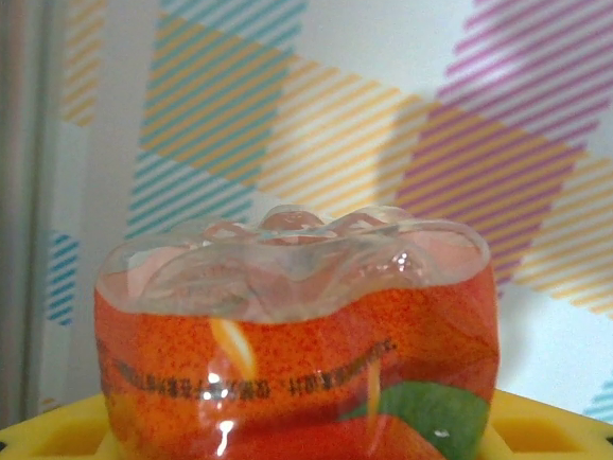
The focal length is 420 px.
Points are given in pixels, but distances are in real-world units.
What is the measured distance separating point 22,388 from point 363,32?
1.313 ft

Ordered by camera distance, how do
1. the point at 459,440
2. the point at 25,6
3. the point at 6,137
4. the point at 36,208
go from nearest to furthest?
the point at 459,440 → the point at 25,6 → the point at 6,137 → the point at 36,208

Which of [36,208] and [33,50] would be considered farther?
[36,208]

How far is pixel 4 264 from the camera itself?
30.4cm

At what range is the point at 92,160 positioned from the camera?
0.296m

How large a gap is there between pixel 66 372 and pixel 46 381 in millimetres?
26

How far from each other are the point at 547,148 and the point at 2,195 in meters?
0.352

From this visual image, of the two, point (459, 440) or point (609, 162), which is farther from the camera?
point (609, 162)

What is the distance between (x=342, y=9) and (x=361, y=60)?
0.030 meters

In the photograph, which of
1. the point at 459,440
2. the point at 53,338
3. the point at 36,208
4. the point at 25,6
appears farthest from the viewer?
the point at 53,338

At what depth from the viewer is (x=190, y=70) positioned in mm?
263

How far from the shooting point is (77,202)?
0.309 metres

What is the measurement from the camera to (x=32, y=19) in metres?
0.252

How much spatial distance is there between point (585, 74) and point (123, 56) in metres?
0.274

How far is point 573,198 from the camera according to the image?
0.804 feet

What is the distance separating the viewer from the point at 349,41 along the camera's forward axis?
0.242m

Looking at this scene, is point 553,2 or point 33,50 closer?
point 553,2

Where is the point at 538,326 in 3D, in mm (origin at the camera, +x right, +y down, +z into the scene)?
(152, 64, 272)

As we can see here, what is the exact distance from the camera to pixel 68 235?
1.049 feet

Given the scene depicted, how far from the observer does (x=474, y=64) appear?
0.234 meters

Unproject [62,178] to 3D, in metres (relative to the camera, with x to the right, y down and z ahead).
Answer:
(-0.181, -0.038, 0.304)

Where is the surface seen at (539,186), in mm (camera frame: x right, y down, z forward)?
(137, -26, 246)

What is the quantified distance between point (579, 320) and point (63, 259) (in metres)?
0.376
